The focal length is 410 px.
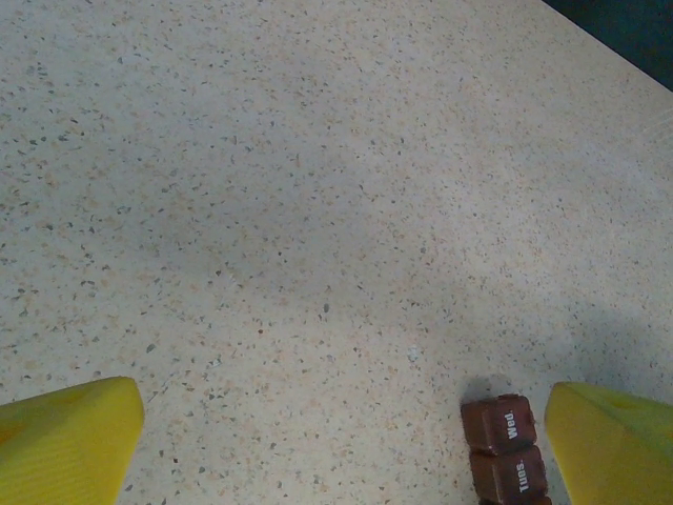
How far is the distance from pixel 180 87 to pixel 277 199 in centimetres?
8.6

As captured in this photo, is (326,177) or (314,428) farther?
(326,177)

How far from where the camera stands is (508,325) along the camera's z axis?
29.8 cm

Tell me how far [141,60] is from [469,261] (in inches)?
9.78

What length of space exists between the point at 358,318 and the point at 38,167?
0.601 ft

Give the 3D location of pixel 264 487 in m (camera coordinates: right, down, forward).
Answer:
(-0.035, 0.115, 0.199)

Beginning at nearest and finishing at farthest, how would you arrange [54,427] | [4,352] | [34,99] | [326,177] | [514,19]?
[54,427]
[4,352]
[34,99]
[326,177]
[514,19]

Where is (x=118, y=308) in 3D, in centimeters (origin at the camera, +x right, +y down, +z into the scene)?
(-10.4, 2.7, 19.3)

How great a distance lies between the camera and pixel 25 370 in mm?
172

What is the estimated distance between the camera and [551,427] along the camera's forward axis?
94mm

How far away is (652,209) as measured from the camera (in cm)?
43.5

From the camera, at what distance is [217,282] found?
216 mm

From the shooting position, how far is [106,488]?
0.274 ft

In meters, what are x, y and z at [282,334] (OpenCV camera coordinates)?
(-0.030, 0.045, 0.224)

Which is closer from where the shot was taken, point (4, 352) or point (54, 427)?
point (54, 427)

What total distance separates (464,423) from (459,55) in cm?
30.4

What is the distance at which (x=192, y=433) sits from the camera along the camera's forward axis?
0.192m

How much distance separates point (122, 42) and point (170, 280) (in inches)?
5.54

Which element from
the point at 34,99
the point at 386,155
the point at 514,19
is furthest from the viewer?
the point at 514,19

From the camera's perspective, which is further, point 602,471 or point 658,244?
point 658,244

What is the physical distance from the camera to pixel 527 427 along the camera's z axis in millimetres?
249

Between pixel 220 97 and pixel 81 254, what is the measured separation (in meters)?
0.121

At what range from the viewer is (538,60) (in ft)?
1.374
